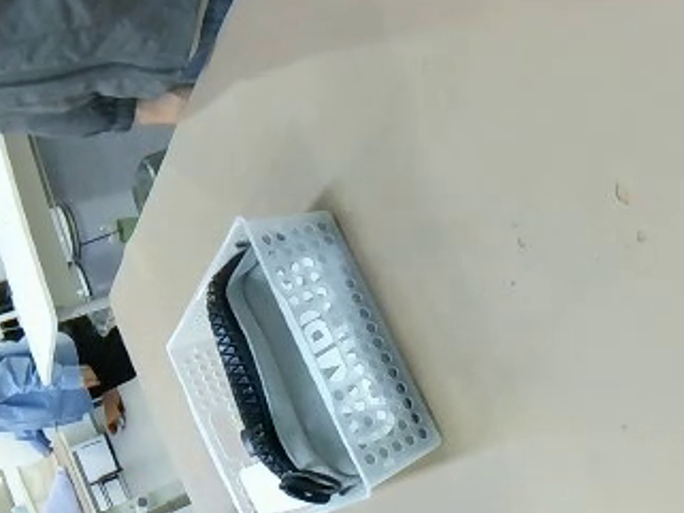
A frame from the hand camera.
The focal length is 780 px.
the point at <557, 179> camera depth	14.1 inches
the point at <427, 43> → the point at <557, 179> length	4.2 inches
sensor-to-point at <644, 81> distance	11.9 inches
